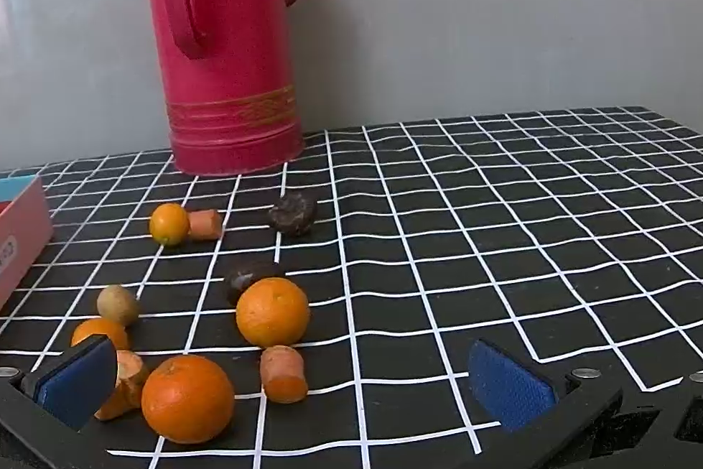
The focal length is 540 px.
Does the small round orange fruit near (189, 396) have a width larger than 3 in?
no

